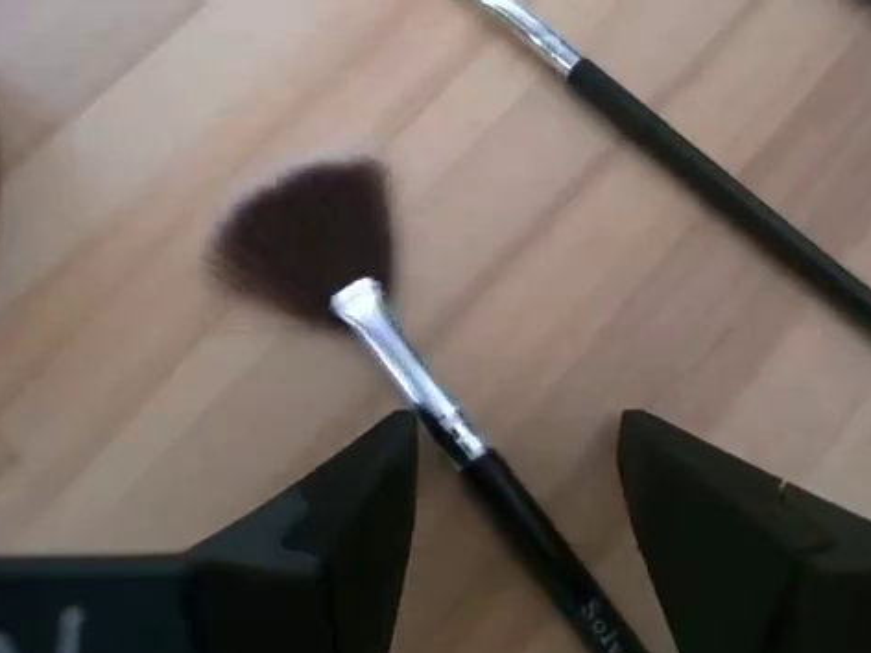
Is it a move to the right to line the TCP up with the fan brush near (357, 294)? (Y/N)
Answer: N.
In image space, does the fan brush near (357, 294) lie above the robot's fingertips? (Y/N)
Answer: Y.
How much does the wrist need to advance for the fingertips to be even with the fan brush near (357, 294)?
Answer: 0.3in.
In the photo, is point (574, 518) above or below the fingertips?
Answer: Below.
